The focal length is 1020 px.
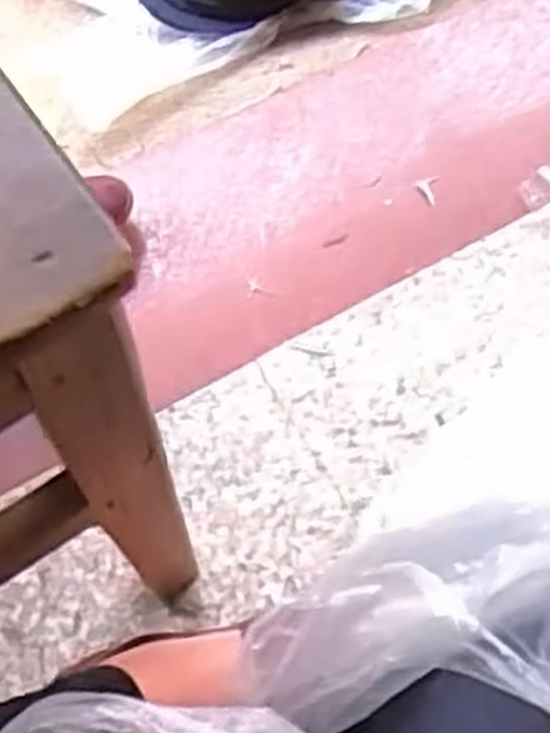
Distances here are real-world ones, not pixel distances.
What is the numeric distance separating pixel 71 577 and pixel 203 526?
9.2 centimetres

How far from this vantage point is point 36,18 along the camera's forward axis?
1.010 metres

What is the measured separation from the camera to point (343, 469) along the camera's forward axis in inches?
29.10

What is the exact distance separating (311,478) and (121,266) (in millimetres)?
421

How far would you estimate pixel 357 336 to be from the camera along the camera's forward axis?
781mm

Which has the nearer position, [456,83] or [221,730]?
[221,730]

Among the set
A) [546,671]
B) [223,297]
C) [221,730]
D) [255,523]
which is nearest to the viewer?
[221,730]

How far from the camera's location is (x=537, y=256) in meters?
0.804

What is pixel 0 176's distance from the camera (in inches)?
13.93

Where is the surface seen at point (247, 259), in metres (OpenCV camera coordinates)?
(-0.022, -0.086, 0.815)

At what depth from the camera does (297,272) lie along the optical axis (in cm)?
81.0

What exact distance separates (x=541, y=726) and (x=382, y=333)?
1.024 feet

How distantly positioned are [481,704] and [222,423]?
0.893 feet

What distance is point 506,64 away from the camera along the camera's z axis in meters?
0.876

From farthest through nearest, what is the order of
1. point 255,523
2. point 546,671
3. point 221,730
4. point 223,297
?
point 223,297, point 255,523, point 546,671, point 221,730

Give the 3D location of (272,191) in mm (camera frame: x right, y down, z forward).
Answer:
(-2, -145, 832)

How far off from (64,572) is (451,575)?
299 millimetres

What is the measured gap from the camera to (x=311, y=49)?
915 millimetres

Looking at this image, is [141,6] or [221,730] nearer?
[221,730]

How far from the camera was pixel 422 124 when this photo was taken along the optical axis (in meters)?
0.858

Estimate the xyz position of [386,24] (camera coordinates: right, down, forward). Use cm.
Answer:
(10.4, -31.9, 91.7)

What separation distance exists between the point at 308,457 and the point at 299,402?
42mm

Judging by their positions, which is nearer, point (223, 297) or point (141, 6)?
point (223, 297)
